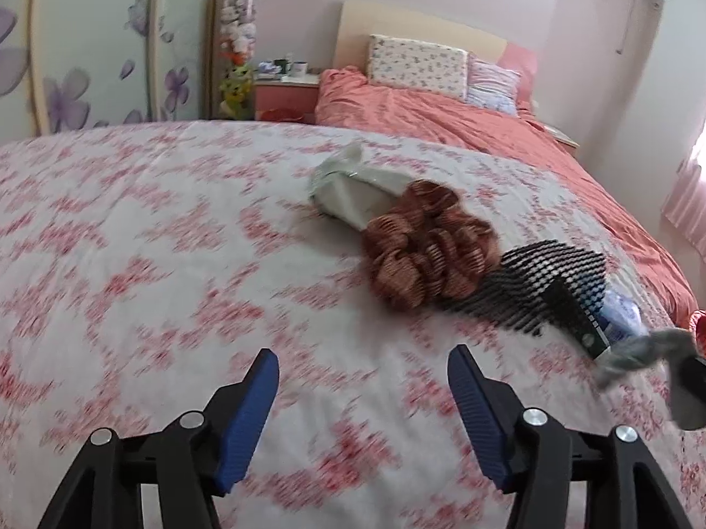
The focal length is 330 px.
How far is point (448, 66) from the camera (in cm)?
184.3
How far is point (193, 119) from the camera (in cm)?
183.5
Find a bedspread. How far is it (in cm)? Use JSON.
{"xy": [115, 274], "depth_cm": 17.6}
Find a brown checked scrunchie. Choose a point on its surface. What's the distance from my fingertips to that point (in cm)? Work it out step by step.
Where the fingertips would meet: pixel (364, 356), depth ≈ 13.1 cm
Brown checked scrunchie: pixel (427, 250), depth ≈ 19.4 cm
Ahead = object depth - fingertip depth = 19.4 - 13.1 = 6.3 cm
Right of the fingertips ≈ 3.7 cm
Down from the fingertips ≈ -4.6 cm
Distance = sqrt(ahead^2 + right^2 + down^2) = sqrt(6.3^2 + 3.7^2 + (-4.6)^2) = 8.6 cm
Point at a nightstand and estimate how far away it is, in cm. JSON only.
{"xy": [295, 94], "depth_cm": 178.8}
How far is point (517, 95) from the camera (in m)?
2.075
